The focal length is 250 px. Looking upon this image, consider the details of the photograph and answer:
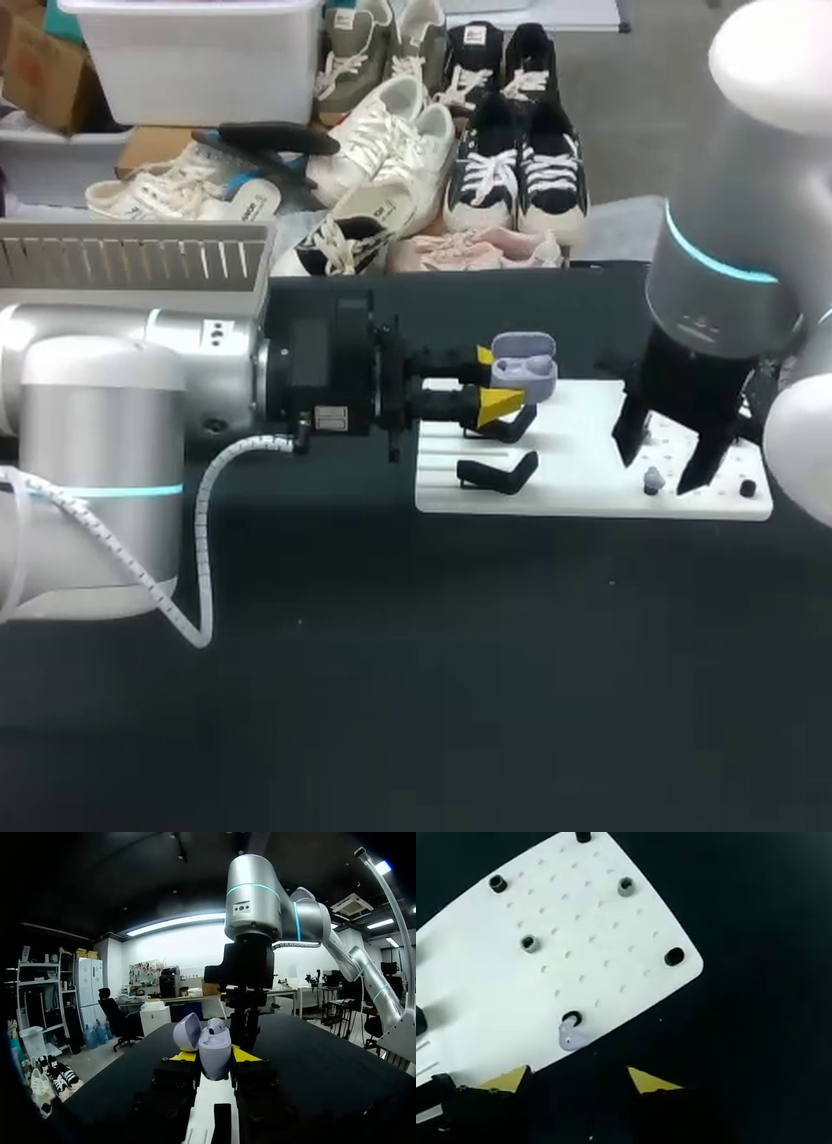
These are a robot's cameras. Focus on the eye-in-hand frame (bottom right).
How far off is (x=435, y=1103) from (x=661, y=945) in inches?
8.39

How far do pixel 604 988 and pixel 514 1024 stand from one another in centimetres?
6.9

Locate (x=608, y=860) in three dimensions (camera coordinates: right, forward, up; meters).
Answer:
(-0.009, 0.177, 0.100)

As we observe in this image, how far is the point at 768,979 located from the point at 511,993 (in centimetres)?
20.5

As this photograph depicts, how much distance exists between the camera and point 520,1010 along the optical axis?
0.165 meters

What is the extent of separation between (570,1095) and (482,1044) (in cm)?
7.7

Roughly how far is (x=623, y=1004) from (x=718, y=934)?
94 millimetres

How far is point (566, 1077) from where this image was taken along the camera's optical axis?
0.557ft

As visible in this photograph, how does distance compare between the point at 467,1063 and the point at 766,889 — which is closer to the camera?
the point at 467,1063

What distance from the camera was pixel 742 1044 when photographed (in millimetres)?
179

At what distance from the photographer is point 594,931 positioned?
0.565ft

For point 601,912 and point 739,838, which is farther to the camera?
point 739,838

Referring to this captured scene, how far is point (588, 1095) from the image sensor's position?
6.69 inches

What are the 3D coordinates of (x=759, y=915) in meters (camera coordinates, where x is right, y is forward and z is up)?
(0.121, 0.188, 0.060)

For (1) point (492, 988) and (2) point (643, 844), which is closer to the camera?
(1) point (492, 988)

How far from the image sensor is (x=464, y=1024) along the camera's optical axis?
0.161 meters

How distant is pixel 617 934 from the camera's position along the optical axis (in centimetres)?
17.3

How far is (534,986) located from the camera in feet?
0.547

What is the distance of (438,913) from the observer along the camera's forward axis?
167 millimetres

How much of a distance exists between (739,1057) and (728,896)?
5.12 inches

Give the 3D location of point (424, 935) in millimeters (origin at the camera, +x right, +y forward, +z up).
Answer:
(-174, 164, 46)
